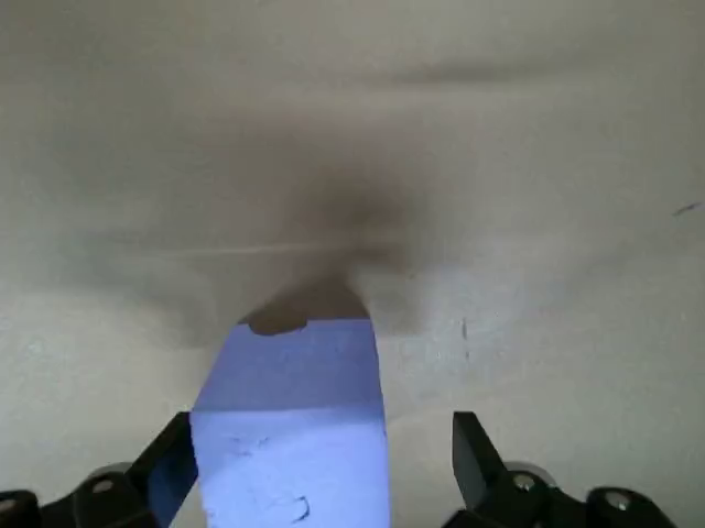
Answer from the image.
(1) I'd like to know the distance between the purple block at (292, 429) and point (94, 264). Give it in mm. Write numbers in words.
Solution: one hundred ten millimetres
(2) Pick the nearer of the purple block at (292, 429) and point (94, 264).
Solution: the purple block at (292, 429)
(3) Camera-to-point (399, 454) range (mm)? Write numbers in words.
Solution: two hundred four millimetres
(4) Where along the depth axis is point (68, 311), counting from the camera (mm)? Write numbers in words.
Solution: one hundred seventy-four millimetres
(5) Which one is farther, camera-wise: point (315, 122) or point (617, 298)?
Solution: point (617, 298)
